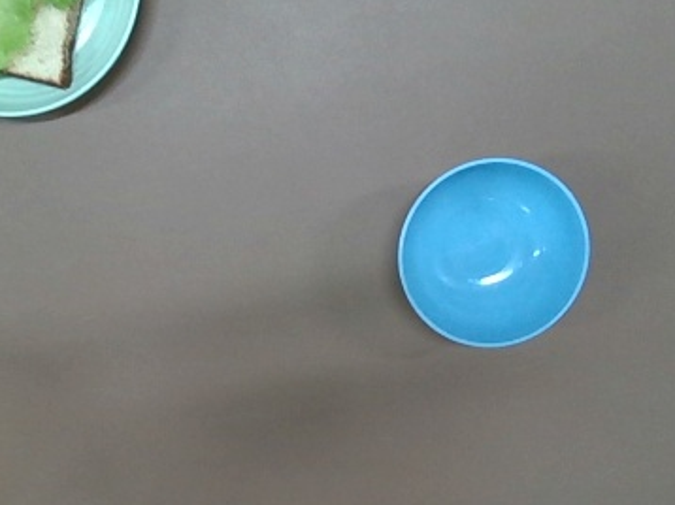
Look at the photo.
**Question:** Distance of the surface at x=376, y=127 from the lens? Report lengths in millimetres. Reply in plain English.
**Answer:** From where the picture was taken, the surface at x=376, y=127 is about 552 millimetres away.

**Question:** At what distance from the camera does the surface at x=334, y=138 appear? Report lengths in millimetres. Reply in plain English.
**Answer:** The surface at x=334, y=138 lies at roughly 552 millimetres from the camera.

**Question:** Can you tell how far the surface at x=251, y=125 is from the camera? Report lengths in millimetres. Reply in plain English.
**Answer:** The surface at x=251, y=125 has a depth from the camera of 549 millimetres.

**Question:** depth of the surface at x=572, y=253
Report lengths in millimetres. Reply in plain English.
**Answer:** Along the camera's viewing axis, the surface at x=572, y=253 is 529 millimetres out.

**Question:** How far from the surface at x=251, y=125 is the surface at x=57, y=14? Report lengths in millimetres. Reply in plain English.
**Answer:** As the crow flies, the surface at x=57, y=14 to the surface at x=251, y=125 is 156 millimetres.

